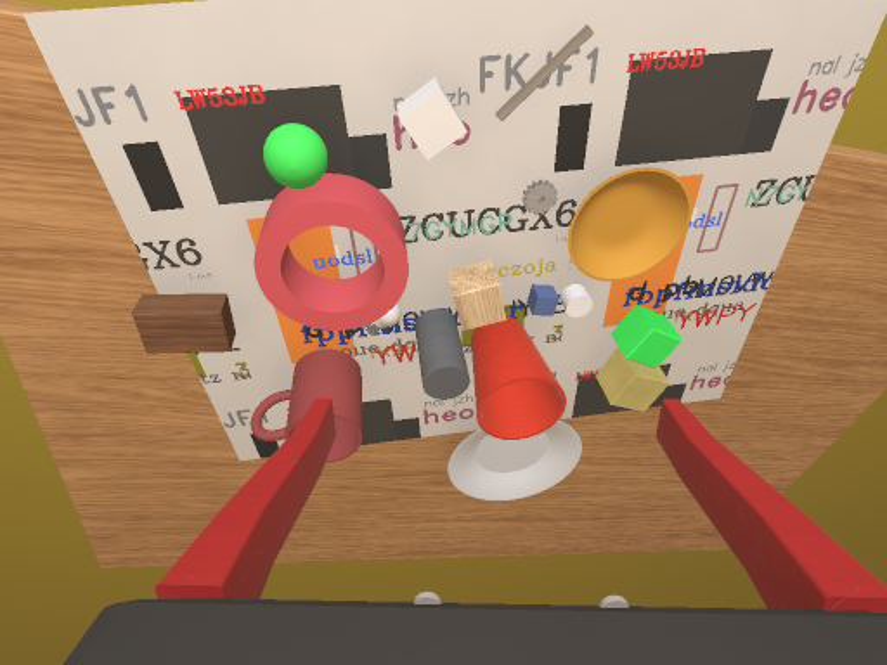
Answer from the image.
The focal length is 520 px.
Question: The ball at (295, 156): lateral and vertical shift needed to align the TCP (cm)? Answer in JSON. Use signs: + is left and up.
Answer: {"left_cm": 12.1, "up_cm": 6.7}

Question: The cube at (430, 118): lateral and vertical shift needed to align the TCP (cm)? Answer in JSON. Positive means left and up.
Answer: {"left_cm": 3.4, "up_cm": 8.9}

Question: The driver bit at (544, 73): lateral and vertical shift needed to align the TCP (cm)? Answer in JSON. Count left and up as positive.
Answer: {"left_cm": -4.3, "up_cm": 11.7}

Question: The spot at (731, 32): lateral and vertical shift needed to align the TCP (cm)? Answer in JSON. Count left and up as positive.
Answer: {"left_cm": -17.4, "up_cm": 14.4}

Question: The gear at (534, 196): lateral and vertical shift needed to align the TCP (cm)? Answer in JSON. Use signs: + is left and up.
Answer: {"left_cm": -4.5, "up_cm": 3.0}

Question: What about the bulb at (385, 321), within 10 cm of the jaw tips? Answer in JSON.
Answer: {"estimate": false}

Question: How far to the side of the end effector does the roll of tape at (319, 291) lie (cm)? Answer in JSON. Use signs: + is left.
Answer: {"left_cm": 12.8}

